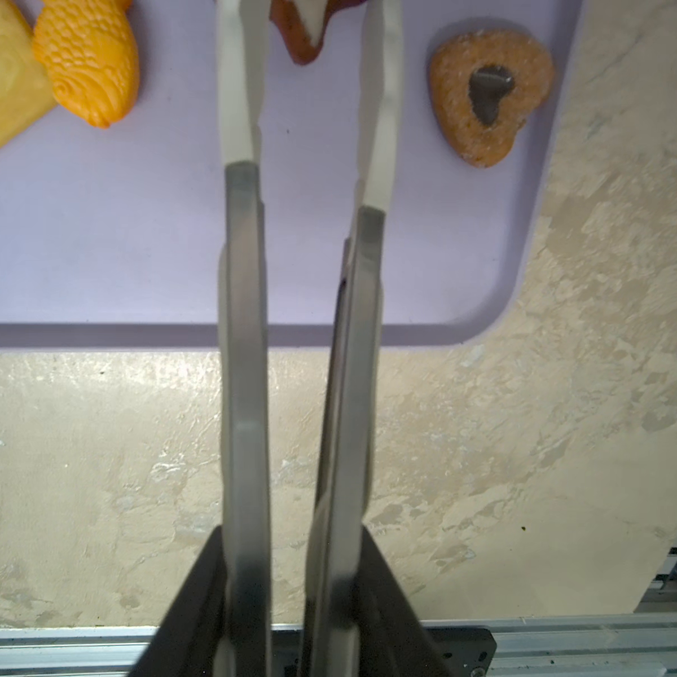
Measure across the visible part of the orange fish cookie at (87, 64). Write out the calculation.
Actual span ≈ 3.4 cm
Edges: (42, 64), (138, 64)
Apparent span = 138 - 42 = 96 px
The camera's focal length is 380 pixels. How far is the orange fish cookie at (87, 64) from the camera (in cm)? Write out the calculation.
Distance from the camera = focal length * actual span / apparent span = 380 * 3.4 / 96 = 13.5 cm
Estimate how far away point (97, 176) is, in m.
0.171
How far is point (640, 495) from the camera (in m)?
0.276
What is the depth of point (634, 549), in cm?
29.6
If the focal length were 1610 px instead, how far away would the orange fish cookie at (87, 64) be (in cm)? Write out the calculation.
Distance from the camera = focal length * actual span / apparent span = 1610 * 3.4 / 96 = 57.0 cm
